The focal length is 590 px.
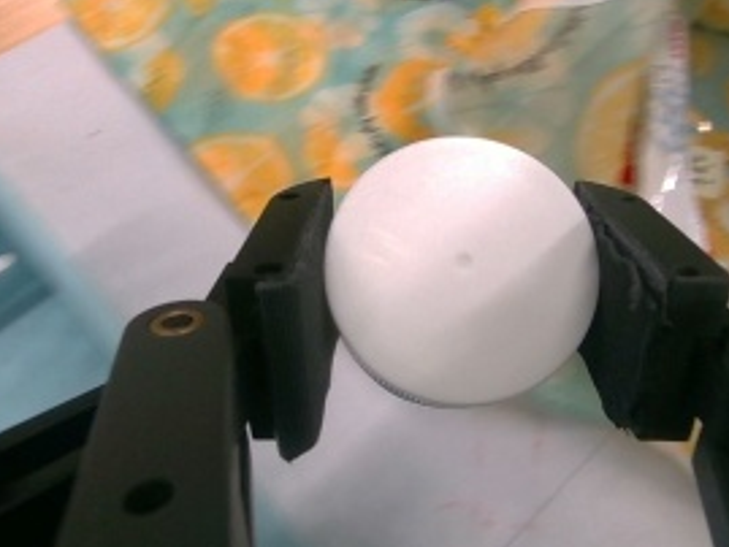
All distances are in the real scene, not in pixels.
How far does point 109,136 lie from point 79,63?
0.043m

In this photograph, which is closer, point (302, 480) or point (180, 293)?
point (302, 480)

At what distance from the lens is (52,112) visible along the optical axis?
0.885 feet

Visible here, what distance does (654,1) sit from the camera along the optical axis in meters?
0.179

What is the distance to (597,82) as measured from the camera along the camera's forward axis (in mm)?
187

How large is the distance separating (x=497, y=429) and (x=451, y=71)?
13.3cm

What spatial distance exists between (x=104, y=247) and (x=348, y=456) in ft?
0.423

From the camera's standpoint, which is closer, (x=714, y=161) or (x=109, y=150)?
(x=714, y=161)

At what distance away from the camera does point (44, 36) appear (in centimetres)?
28.5

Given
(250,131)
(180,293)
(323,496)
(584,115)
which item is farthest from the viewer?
(250,131)

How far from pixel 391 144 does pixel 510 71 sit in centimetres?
8.0

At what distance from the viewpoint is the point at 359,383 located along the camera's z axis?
0.753 ft

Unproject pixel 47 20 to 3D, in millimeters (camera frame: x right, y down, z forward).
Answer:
(-158, -127, 309)

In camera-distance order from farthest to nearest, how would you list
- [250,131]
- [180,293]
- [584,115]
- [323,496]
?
[250,131] → [180,293] → [323,496] → [584,115]

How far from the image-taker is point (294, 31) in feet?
0.934

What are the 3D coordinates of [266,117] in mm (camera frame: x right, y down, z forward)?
(-42, -69, 265)

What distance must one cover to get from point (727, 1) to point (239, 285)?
32.2 cm

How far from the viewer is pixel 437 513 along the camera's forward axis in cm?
21.2

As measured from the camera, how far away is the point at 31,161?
0.260 metres

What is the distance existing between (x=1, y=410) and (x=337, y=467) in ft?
0.400

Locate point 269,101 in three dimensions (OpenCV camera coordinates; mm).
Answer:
(-42, -77, 269)

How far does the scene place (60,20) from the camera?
0.308 m

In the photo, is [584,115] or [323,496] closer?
[584,115]
